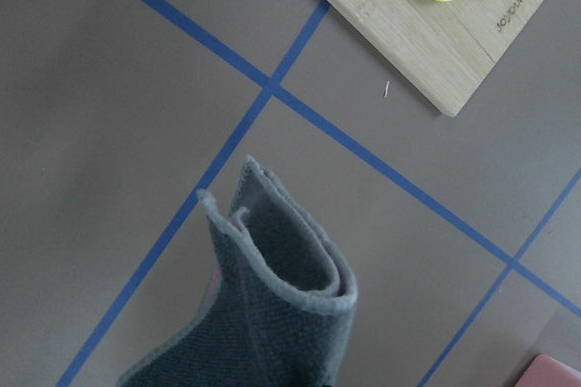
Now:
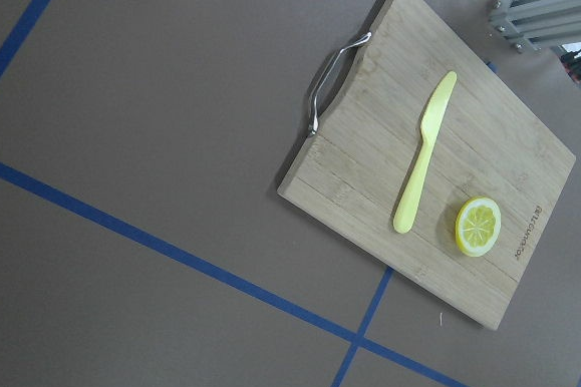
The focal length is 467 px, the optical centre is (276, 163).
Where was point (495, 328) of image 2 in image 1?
[454, 114]
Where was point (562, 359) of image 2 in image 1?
[533, 179]
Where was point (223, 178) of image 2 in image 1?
out of view
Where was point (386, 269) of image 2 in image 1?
[320, 1]
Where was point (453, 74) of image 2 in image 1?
out of view
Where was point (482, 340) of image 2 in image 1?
[436, 129]
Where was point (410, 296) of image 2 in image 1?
[349, 47]
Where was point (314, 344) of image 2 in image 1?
[210, 76]
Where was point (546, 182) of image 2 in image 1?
out of view
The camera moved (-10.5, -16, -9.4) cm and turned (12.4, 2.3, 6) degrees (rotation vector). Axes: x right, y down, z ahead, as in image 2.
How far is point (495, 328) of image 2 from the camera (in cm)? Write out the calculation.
Match in image 1: (454, 114)
Lens distortion: small
Corrected for the turn = (454, 114) rotated by (-12.4, -2.3, -6) degrees = (432, 198)
Shift in y = 198 - 328 = -130 px
Pixels from centre = 198 - 163 = 35 px
Depth = (focal length * move down - pixels from centre * move ahead) / shift = (467 * (-16) - 35 * (-9.4)) / (-130) = (-7472 - (-329)) / (-130) = -7143 / (-130) = 54.9 cm
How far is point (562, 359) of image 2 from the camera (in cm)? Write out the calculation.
Match in image 1: (533, 179)
Lens distortion: small
Corrected for the turn = (533, 179) rotated by (-12.4, -2.3, -6) degrees = (521, 254)
Shift in y = 254 - 359 = -105 px
Pixels from centre = 254 - 163 = 91 px
Depth = (focal length * move down - pixels from centre * move ahead) / shift = (467 * (-16) - 91 * (-9.4)) / (-105) = (-7472 - (-855.4)) / (-105) = -6616.6 / (-105) = 63.0 cm
